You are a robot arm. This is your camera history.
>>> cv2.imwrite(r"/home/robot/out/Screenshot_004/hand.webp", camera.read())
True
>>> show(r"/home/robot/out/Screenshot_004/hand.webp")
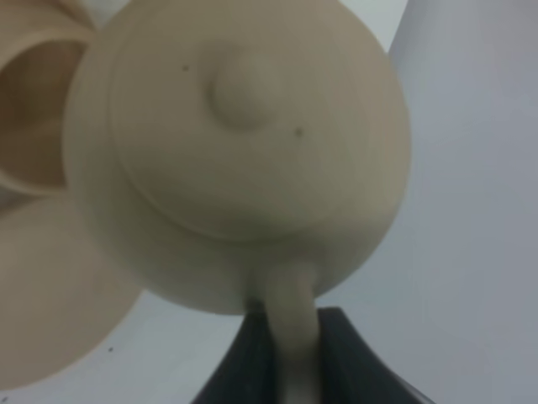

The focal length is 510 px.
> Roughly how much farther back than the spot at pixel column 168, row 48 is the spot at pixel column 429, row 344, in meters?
around 0.374 m
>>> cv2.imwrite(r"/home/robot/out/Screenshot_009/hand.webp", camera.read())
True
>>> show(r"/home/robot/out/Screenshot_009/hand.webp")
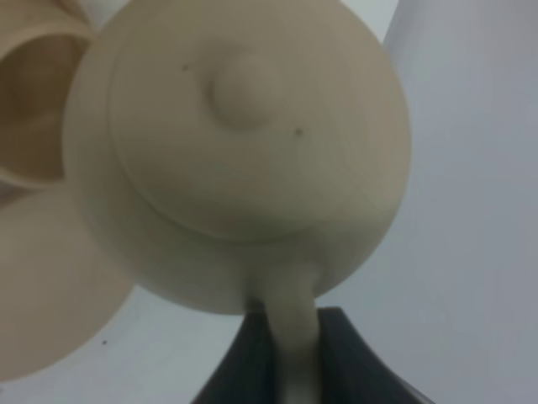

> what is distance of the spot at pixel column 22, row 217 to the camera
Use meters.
around 0.226 m
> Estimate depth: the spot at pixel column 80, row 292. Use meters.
around 0.278 m
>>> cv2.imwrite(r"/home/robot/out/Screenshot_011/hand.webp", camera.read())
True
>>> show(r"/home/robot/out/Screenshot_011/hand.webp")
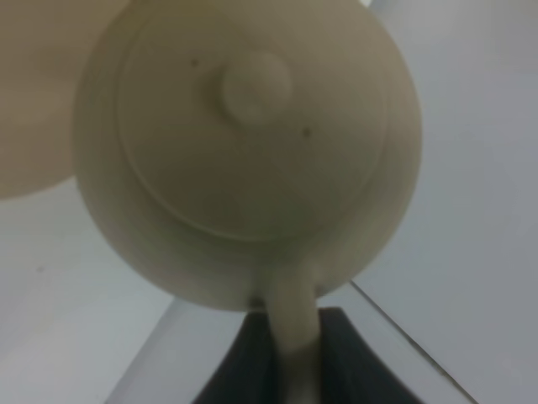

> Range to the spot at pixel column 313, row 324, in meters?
around 0.104 m
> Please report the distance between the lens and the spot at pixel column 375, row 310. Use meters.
around 0.489 m
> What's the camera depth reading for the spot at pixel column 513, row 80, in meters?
around 0.397 m
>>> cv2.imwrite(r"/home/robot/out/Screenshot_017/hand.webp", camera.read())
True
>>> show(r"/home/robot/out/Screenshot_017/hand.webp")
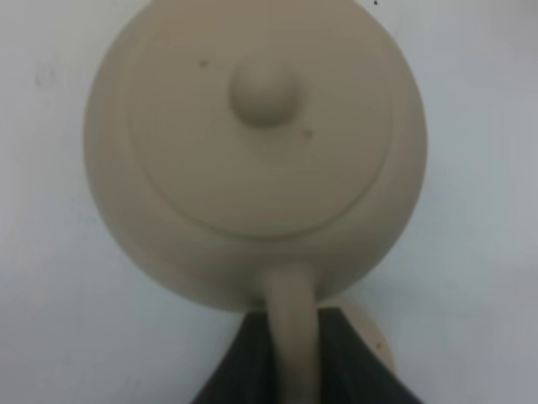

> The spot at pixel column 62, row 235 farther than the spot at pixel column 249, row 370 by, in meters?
around 0.187 m
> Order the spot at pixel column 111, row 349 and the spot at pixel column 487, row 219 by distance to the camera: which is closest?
the spot at pixel column 111, row 349
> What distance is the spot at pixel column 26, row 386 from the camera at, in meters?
around 0.264 m
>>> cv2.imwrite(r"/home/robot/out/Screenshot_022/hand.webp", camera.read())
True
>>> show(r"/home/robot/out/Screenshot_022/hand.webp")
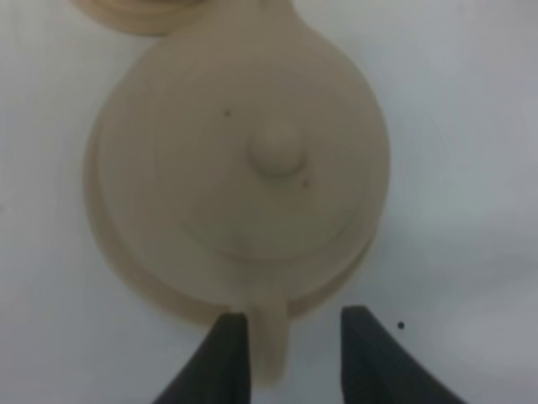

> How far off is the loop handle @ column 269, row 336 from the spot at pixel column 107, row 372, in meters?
around 0.063 m
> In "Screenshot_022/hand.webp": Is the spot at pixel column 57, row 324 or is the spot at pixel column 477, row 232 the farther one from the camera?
the spot at pixel column 477, row 232
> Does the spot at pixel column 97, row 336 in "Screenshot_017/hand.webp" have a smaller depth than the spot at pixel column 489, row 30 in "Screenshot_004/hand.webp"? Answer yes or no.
yes
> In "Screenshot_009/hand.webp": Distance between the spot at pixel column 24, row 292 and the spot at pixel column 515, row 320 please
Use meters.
around 0.393 m
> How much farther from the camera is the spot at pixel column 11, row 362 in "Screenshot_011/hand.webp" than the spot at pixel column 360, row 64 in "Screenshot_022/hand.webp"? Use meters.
0.152 m
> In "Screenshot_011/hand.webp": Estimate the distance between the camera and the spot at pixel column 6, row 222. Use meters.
around 0.264 m
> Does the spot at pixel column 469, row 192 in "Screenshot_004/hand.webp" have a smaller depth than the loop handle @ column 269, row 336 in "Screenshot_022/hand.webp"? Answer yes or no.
no
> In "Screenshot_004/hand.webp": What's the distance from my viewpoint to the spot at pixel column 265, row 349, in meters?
around 0.098 m
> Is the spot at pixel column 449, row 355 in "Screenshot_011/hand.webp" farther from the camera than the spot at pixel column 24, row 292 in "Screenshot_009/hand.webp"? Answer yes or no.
yes
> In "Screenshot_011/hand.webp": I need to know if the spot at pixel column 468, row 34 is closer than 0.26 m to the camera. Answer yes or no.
no
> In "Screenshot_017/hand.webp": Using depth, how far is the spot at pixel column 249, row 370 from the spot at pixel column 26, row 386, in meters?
around 0.222 m
